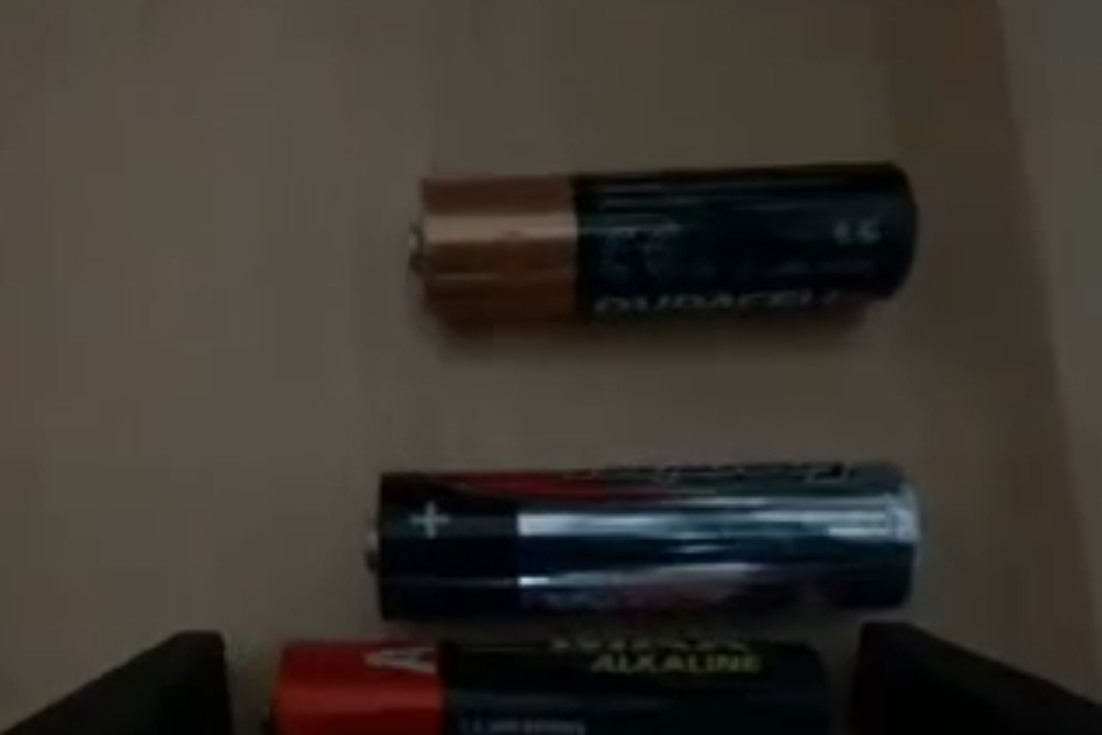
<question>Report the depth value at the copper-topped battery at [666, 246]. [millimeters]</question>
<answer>I'd say 108mm.</answer>
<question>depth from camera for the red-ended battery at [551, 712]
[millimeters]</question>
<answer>The red-ended battery at [551, 712] sits about 100mm away.</answer>
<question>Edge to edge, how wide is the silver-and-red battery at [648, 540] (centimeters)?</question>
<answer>Around 1.4cm, I'd say.</answer>
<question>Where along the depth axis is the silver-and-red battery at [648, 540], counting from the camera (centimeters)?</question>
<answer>Depth: 10.1cm.</answer>
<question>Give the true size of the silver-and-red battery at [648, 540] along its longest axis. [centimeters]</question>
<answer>Estimated 4.9cm.</answer>
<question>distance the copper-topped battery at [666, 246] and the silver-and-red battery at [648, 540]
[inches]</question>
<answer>1.1in or so.</answer>
